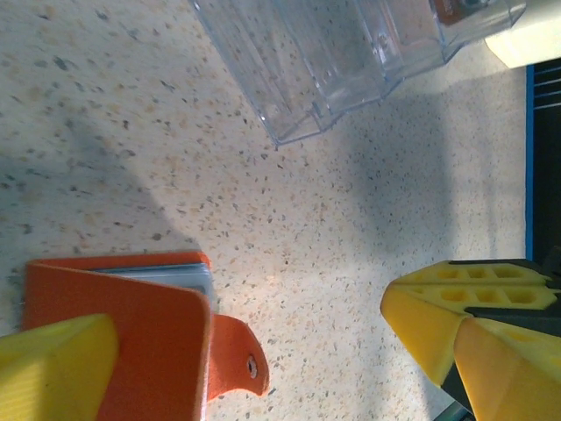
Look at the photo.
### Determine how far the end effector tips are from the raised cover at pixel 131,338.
Around 4.0cm to the raised cover at pixel 131,338.

